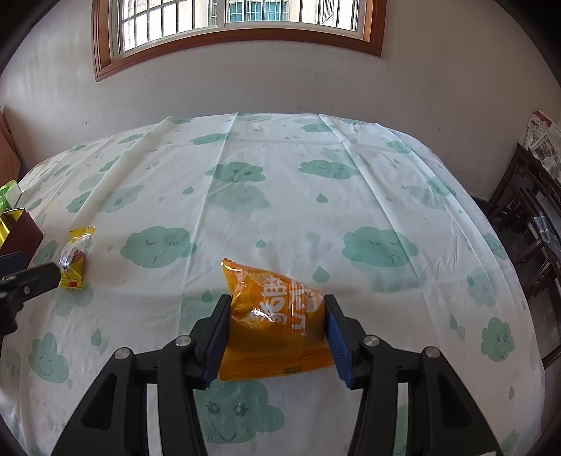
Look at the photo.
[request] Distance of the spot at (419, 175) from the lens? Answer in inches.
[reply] 10.1 in
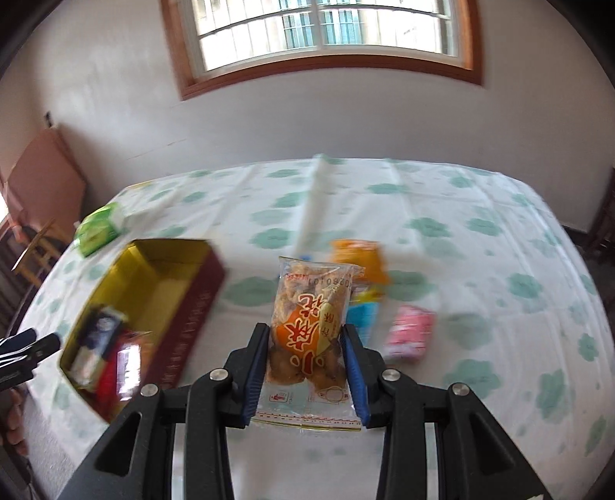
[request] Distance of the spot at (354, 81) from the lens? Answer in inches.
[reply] 33.9 in
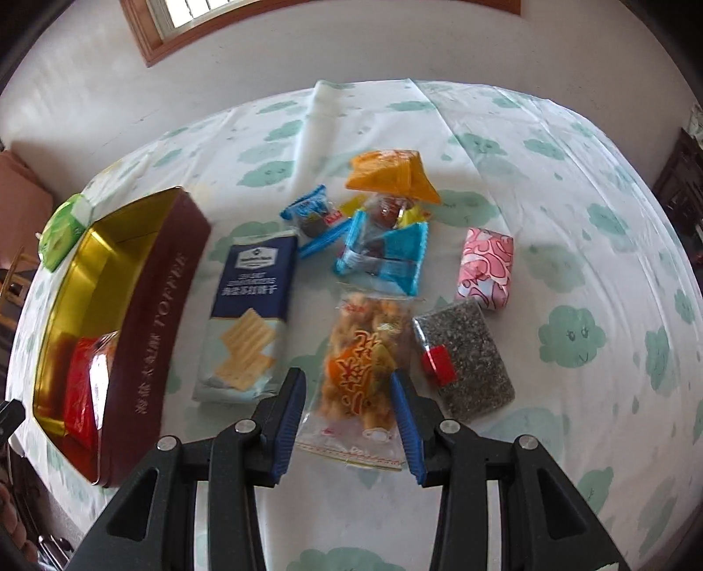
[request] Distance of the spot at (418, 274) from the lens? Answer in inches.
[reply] 6.0 in
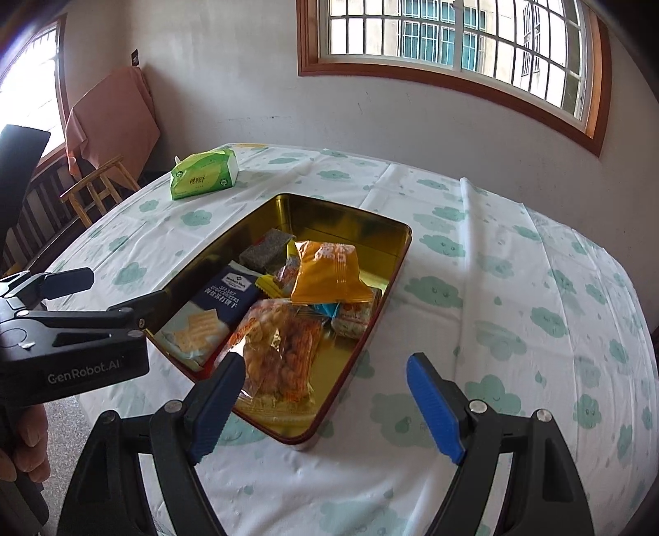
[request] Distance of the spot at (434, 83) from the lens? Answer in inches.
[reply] 29.5 in
